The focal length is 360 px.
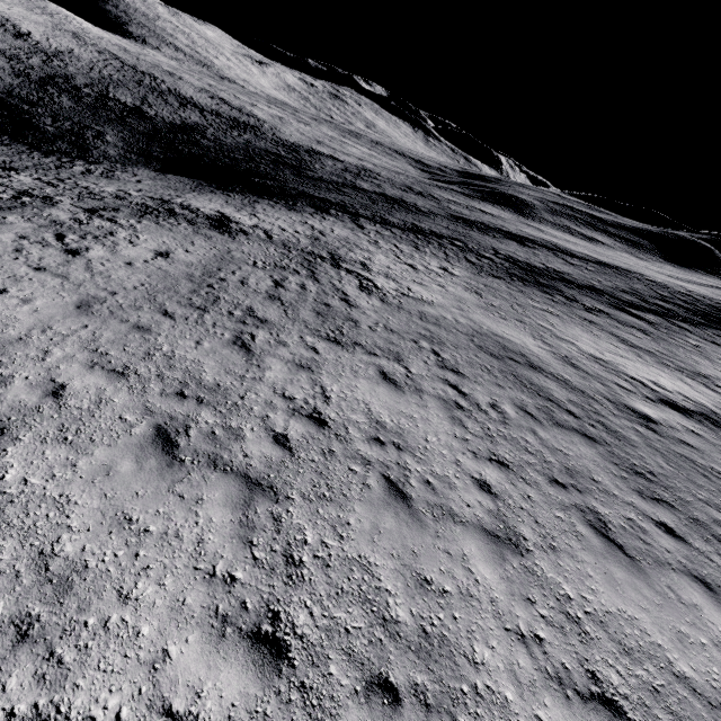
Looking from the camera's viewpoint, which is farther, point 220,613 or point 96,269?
point 96,269

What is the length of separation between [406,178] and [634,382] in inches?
2976

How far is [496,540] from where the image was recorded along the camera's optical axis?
6.13 meters

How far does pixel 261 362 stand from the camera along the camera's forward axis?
30.2 feet

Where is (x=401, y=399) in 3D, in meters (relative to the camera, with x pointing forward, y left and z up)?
(9.35, -1.07, -1.01)

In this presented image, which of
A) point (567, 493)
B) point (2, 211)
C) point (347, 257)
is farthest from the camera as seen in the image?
point (347, 257)

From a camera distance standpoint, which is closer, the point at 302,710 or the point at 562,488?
the point at 302,710

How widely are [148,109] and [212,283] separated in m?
72.5

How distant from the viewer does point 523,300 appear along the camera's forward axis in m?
23.8

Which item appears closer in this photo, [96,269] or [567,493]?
[567,493]

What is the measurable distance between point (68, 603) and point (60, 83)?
8599cm

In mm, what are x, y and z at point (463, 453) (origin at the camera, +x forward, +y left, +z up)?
(8008, -2290, -2065)

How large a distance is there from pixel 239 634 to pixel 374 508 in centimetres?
263

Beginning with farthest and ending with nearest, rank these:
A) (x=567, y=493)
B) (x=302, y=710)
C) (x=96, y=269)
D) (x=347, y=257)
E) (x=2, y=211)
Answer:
(x=347, y=257), (x=2, y=211), (x=96, y=269), (x=567, y=493), (x=302, y=710)

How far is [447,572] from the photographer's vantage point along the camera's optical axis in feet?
17.5

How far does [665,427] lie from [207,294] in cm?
1625

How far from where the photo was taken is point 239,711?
346 centimetres

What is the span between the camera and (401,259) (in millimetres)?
25469

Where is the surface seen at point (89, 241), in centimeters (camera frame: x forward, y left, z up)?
(1427, 1072, 470)

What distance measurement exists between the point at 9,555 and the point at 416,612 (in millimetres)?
4855

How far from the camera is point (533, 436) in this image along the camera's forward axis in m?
9.43

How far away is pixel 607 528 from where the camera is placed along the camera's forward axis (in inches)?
280

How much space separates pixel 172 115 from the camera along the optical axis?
6531 centimetres
